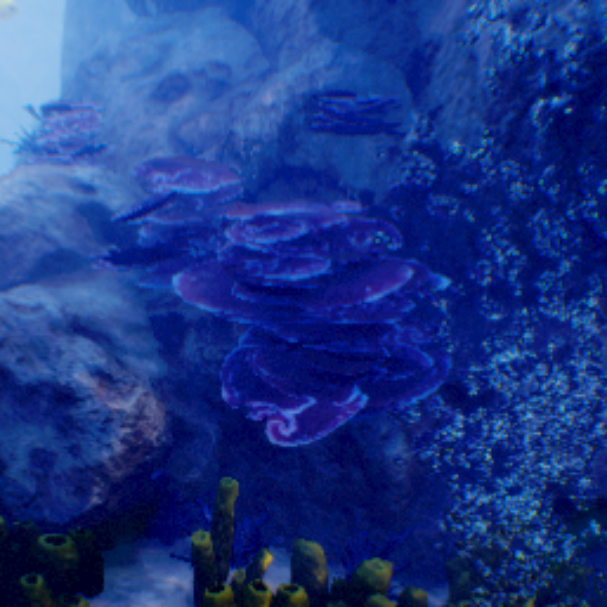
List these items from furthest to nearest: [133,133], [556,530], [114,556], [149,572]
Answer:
1. [133,133]
2. [556,530]
3. [114,556]
4. [149,572]

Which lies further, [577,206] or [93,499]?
[577,206]

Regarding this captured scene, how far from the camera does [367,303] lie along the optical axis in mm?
5226

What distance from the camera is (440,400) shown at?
5.32m

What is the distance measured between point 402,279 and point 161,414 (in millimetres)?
1859

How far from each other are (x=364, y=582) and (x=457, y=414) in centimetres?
198

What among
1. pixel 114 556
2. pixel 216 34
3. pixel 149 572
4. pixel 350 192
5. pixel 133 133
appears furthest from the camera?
pixel 216 34

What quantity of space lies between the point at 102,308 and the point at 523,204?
3161 mm

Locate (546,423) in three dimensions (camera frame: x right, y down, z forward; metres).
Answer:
(1.60, 0.85, 5.23)

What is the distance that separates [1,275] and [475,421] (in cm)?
452

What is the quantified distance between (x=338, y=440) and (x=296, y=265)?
1.26 metres

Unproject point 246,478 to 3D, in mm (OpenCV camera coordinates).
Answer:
(-443, 1351, 5611)

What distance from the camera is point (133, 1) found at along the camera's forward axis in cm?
1145

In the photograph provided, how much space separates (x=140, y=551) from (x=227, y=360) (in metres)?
1.51

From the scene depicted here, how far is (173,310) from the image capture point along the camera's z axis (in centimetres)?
640

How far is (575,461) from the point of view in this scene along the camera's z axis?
16.8ft

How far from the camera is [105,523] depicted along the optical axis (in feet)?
16.1

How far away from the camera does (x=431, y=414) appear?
5.27 m

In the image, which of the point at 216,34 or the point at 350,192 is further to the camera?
the point at 216,34

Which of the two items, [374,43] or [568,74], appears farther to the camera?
[374,43]

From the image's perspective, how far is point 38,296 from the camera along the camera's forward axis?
220 inches

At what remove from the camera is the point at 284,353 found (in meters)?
5.57

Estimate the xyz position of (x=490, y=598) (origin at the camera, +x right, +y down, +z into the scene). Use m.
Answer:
(0.92, 1.48, 3.68)
